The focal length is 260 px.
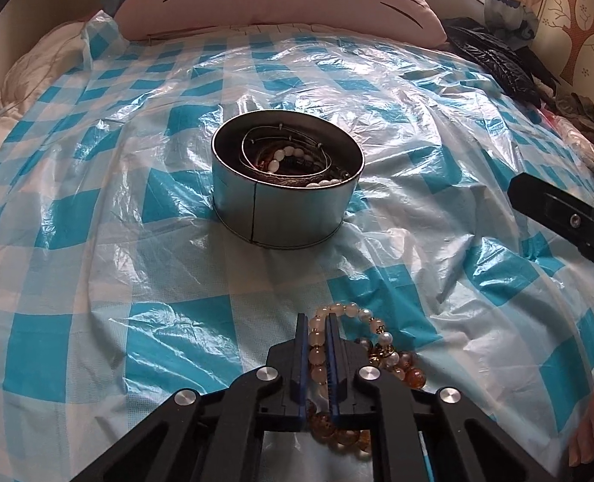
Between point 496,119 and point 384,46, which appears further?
point 384,46

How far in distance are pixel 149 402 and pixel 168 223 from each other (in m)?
0.109

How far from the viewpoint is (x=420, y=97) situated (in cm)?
29.6

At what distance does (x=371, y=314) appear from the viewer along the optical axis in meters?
0.126

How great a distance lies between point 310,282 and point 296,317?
0.023m

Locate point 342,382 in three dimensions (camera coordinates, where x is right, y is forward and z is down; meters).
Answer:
(0.014, 0.073, 0.044)

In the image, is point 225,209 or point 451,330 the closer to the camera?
point 451,330

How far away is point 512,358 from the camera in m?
0.106

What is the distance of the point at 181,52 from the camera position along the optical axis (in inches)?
18.44

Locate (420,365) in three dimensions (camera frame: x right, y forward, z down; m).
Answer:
(0.064, 0.115, 0.064)

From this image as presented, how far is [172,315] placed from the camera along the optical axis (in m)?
0.121

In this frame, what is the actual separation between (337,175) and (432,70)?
0.565m

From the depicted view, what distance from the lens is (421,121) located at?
258mm

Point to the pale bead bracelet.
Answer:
(340, 311)

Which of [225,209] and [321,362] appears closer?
[321,362]

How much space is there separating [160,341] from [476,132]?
16.82 inches

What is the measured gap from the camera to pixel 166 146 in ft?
0.658

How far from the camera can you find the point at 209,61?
0.413 metres
